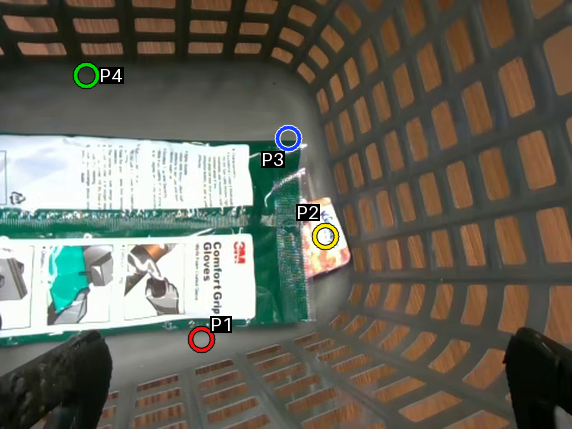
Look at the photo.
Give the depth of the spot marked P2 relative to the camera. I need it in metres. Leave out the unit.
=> 0.295
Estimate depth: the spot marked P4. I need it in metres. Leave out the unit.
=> 0.284
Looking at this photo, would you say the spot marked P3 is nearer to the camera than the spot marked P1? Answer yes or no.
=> no
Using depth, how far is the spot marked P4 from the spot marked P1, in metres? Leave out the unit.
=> 0.204
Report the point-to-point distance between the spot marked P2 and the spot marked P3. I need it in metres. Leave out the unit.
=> 0.085
